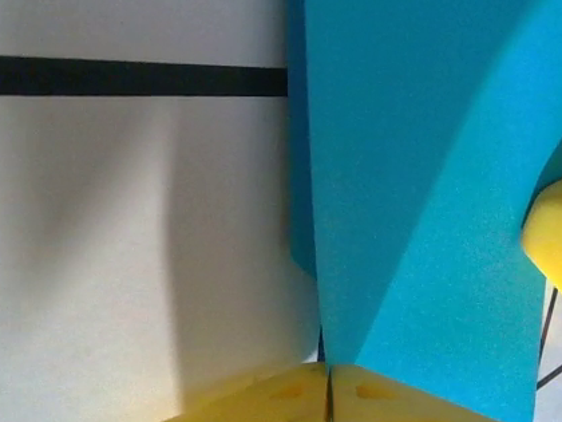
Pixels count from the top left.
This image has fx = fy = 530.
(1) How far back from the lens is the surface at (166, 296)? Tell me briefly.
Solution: Around 3.0 inches.
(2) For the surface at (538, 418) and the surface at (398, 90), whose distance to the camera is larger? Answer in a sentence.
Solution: The more distant is the surface at (538, 418).
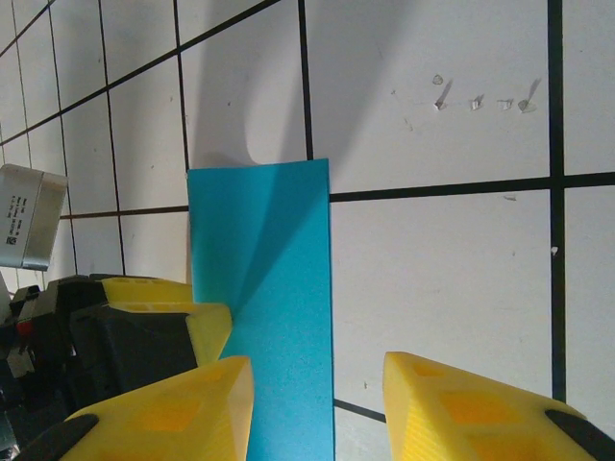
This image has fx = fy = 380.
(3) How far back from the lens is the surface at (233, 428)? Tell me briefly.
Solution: Around 3.0 inches.
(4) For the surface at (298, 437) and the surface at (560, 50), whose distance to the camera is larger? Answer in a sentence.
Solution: The more distant is the surface at (298, 437).
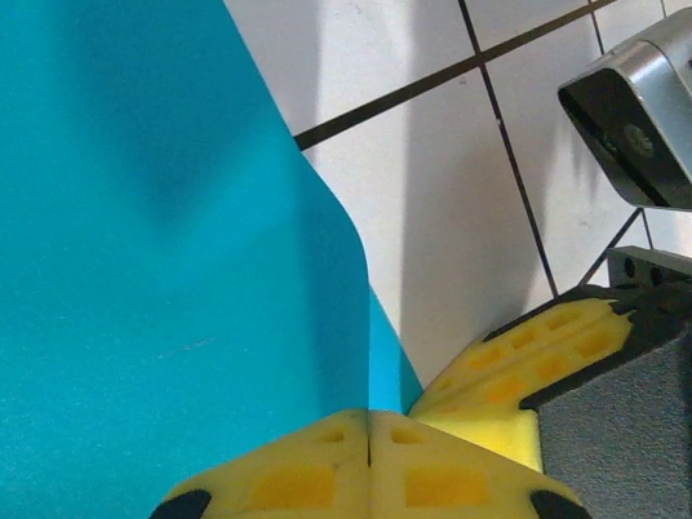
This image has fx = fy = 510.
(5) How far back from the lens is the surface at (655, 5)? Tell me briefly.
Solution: Around 11.2 inches.
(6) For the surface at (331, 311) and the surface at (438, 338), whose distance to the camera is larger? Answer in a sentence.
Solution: The more distant is the surface at (438, 338).
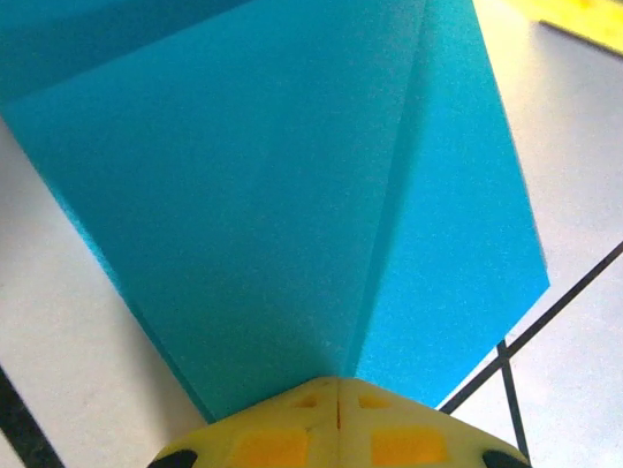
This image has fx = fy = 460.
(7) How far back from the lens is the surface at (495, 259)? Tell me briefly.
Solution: Around 4.7 inches.
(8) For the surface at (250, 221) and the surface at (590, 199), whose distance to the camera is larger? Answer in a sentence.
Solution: The more distant is the surface at (590, 199).
